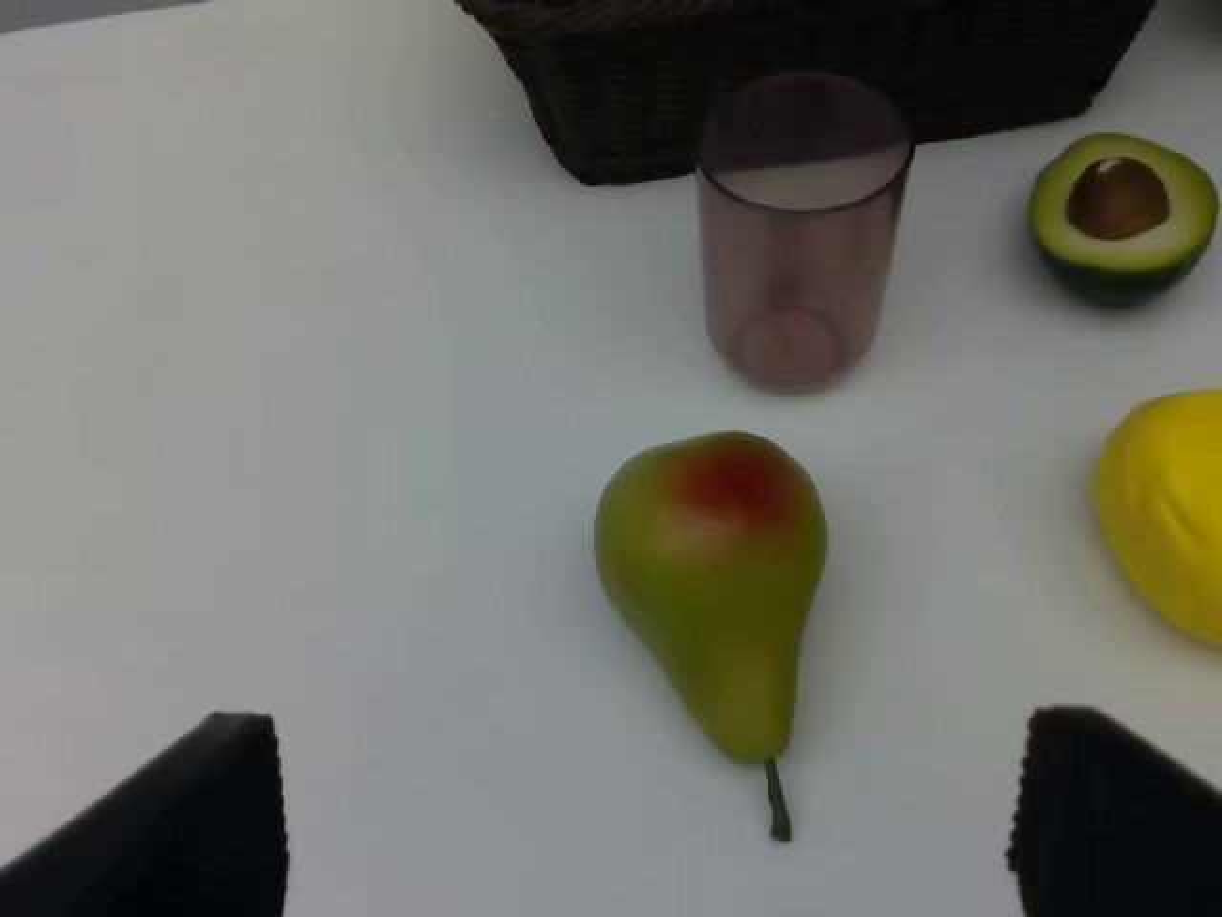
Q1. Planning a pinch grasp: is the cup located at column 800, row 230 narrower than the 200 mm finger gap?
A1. yes

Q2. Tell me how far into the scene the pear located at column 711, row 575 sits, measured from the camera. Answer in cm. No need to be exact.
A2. 33

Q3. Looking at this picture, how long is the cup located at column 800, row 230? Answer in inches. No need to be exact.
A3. 4

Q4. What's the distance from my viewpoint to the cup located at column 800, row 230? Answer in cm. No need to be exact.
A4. 35

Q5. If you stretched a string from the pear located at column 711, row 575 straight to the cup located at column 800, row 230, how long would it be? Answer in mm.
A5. 110

